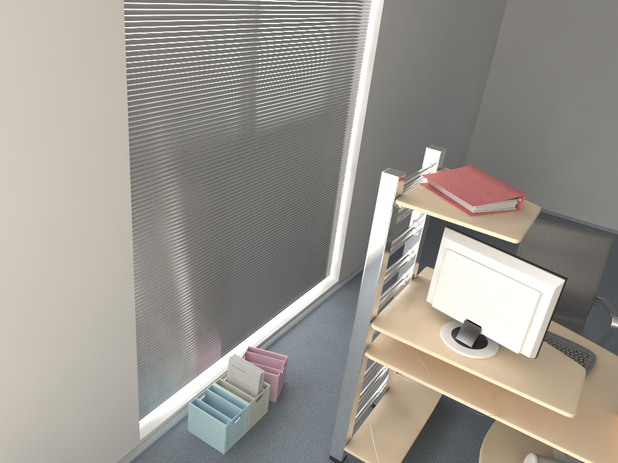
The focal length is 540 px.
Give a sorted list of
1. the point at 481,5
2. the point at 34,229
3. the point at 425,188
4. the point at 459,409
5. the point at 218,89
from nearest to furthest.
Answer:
the point at 34,229 < the point at 425,188 < the point at 218,89 < the point at 459,409 < the point at 481,5

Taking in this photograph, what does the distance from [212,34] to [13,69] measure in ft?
3.00

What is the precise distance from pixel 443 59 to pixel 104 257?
356 cm

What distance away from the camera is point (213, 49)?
2.28 meters

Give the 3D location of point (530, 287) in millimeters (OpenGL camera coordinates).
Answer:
(842, -213, -2038)

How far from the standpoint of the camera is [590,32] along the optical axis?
17.7 ft

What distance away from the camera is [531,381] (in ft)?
6.84

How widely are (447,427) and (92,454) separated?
1864 mm

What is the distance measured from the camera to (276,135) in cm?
291

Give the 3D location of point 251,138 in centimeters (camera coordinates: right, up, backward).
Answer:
(-29, 47, -272)

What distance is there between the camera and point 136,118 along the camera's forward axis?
6.71ft

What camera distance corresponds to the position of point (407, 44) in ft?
12.6

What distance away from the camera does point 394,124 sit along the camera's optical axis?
4125mm

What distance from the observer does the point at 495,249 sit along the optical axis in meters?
2.15

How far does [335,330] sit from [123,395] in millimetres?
1652

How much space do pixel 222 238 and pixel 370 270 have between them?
918 mm

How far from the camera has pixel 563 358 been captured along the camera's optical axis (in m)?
2.24

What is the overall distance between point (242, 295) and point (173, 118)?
4.21ft

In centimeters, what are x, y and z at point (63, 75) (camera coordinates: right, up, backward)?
(-76, 49, -166)

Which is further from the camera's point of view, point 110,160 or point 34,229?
point 110,160

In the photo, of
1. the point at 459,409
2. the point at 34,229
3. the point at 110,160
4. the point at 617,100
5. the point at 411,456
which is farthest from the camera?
the point at 617,100

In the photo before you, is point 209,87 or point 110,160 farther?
point 209,87

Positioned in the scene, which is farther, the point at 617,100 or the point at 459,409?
the point at 617,100
